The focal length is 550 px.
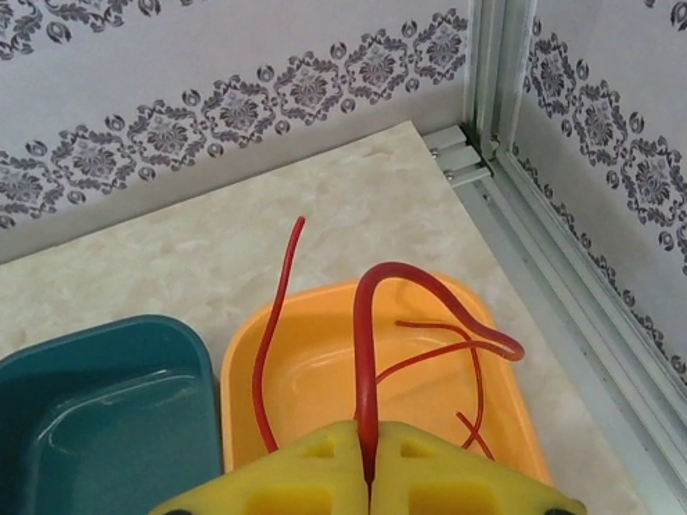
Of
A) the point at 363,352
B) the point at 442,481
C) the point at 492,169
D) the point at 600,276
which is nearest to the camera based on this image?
the point at 442,481

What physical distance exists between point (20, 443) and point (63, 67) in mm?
253

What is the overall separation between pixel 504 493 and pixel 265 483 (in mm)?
30

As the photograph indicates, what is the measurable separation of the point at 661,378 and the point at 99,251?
1.490ft

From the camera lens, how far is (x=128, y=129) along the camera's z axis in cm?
41.9

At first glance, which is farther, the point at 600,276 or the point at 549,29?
the point at 600,276

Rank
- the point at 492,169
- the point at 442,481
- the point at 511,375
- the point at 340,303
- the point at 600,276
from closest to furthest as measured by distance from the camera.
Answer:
the point at 442,481, the point at 511,375, the point at 340,303, the point at 600,276, the point at 492,169

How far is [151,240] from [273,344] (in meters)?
0.176

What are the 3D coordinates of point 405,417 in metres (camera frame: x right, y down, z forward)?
(0.040, 0.104, 0.356)

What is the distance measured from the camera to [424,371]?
369 mm

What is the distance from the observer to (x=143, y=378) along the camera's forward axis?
0.387m

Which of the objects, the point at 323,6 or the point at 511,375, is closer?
the point at 511,375

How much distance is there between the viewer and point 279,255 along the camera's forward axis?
0.443 m

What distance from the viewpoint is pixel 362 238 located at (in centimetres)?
44.1

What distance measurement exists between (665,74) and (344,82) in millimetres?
239

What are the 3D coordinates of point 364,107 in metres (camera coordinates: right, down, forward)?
(0.019, -0.132, 0.476)

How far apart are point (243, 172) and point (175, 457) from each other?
245 mm

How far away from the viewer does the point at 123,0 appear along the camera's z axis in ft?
1.133

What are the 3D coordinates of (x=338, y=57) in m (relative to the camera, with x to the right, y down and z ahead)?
(-0.004, -0.159, 0.429)

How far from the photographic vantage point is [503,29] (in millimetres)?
427

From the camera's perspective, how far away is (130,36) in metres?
0.365

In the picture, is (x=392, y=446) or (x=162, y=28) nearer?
(x=392, y=446)

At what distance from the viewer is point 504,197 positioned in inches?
18.48
